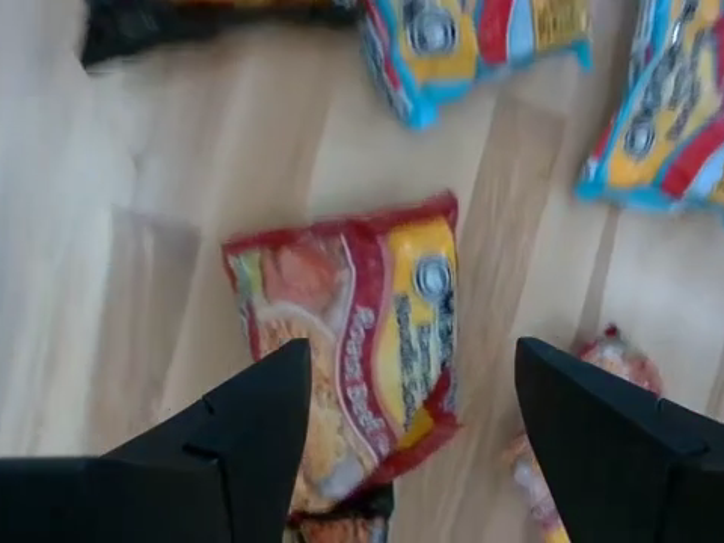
The distance between the camera and the point at x=602, y=260 comes out to 29.8 centimeters.
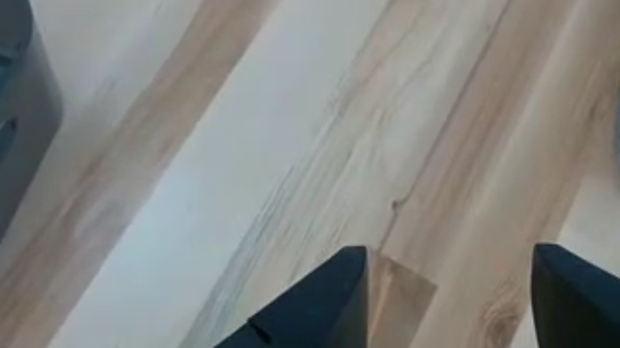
The distance between the camera and the point at x=597, y=187 comes out to 30.7 centimeters.
